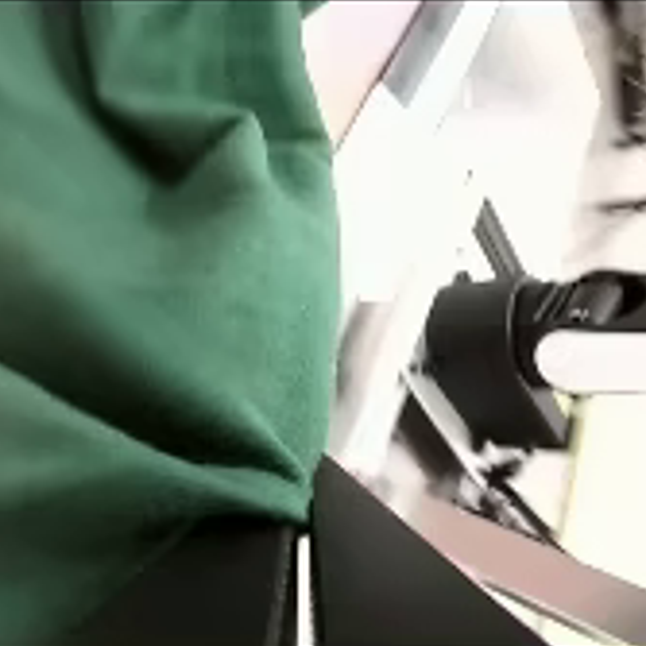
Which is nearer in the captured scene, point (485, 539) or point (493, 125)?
point (485, 539)

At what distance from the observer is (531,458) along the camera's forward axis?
0.857 metres

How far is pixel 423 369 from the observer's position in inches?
28.25

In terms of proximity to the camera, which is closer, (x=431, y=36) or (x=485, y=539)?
(x=485, y=539)

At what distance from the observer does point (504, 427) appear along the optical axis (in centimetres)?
74.7

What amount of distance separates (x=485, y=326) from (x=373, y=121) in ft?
0.618

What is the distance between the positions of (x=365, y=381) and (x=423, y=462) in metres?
0.094

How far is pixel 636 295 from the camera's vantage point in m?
0.688

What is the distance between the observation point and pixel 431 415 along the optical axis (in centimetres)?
71.6

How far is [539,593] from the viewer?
1.639 ft

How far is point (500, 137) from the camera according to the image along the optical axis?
2.974ft

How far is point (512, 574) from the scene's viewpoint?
1.703 feet

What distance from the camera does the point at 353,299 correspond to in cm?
68.7

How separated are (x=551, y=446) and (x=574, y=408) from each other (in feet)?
0.726

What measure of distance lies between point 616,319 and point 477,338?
9.9 centimetres

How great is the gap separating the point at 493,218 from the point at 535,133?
0.176m

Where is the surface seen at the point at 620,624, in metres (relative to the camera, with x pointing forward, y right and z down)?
(0.462, 0.148, 0.150)

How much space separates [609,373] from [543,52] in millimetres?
477

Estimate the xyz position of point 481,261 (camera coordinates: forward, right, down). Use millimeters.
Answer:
(834, 141, -55)

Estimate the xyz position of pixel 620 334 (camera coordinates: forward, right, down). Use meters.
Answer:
(0.648, 0.206, 0.008)
